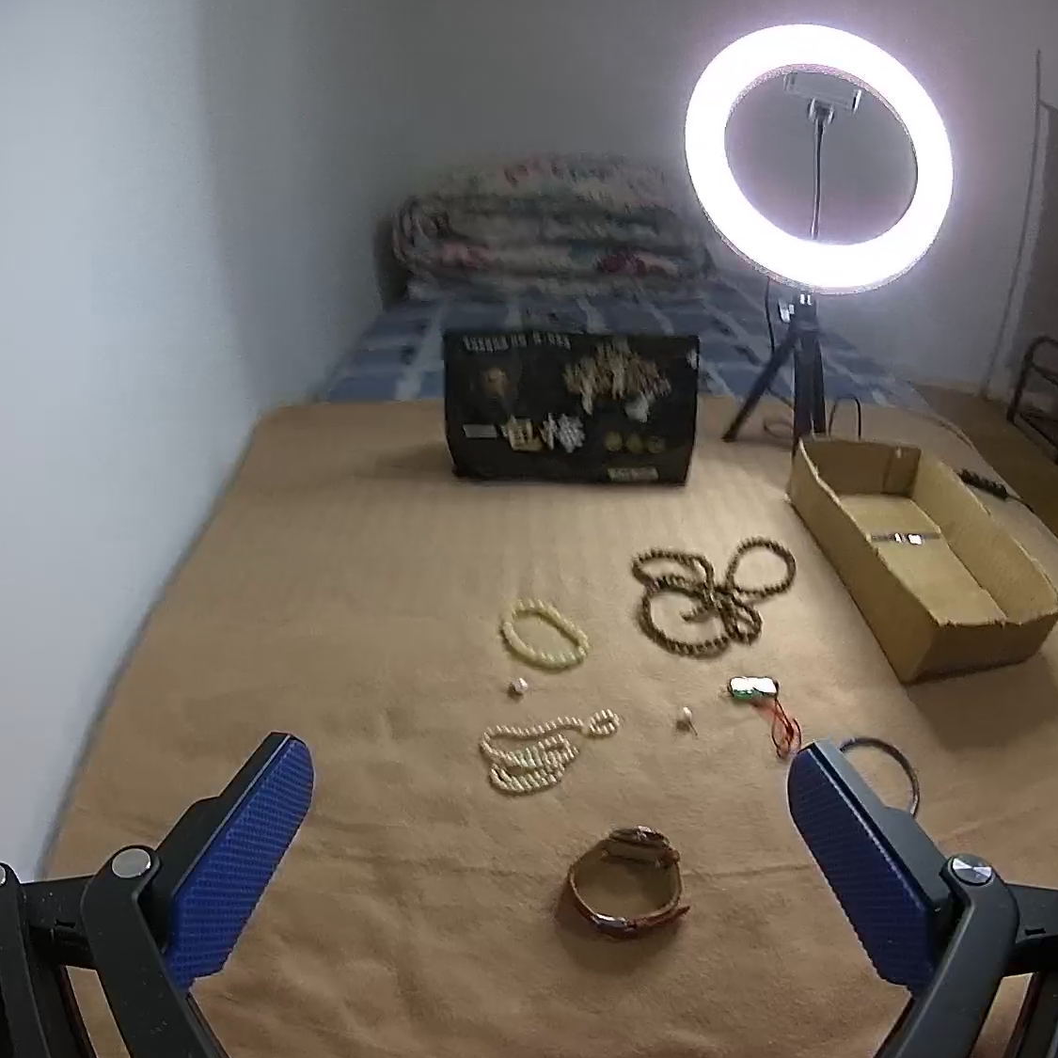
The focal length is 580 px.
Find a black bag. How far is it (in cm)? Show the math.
Pixel: (539, 406)
Edges: (445, 403), (696, 409)
Apparent size = √((696 - 445)² + (409 - 403)²) = 251 px
True size ≈ 23.6 cm
Depth = focal length × true size / apparent size = 580 × 23.6 / 251 = 54.5 cm
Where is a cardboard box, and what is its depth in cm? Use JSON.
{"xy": [952, 597], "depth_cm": 42.2}
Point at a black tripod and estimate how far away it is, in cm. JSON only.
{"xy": [800, 342], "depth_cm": 50.7}
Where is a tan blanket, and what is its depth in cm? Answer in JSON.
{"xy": [408, 1001], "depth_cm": 22.1}
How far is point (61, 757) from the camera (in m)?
0.30
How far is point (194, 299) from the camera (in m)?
0.46
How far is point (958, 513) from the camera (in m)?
0.47
